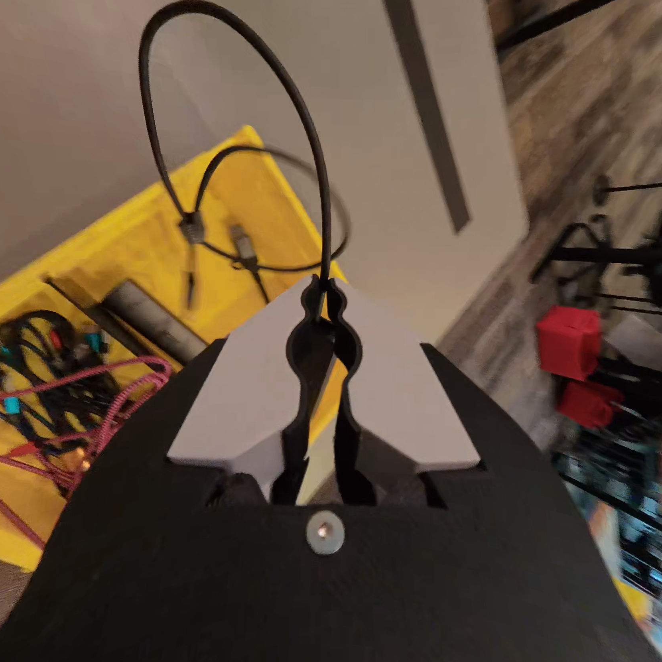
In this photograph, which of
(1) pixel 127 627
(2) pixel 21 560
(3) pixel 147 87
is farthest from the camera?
(2) pixel 21 560

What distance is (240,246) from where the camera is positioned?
29.0cm

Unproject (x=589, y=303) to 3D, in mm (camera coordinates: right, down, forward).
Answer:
(2193, -256, 2788)

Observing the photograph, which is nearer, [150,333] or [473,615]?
[473,615]

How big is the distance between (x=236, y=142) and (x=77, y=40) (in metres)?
0.14

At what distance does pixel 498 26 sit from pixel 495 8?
2.59 inches

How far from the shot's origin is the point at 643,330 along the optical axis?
269.0cm

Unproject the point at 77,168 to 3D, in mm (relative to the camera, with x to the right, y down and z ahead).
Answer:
(-185, -120, 222)

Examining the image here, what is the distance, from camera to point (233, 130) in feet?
0.90

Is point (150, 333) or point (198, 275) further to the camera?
point (198, 275)

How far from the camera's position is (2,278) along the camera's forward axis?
0.21 m

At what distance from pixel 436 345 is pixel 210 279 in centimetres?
154.2

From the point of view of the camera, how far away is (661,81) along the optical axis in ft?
8.91

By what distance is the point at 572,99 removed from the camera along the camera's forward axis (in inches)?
76.34

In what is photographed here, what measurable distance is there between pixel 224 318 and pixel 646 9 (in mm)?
3872

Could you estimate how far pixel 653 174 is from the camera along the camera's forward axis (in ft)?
10.15

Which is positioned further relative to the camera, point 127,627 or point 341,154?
point 341,154

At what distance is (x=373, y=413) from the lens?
0.246 feet

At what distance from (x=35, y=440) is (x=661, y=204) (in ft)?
16.81

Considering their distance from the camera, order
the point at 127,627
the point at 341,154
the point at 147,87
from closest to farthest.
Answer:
the point at 127,627 → the point at 147,87 → the point at 341,154

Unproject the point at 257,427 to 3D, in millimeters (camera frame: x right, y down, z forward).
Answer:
(-16, 20, 71)

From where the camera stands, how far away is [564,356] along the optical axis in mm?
2265

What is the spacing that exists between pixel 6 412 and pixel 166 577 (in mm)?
274
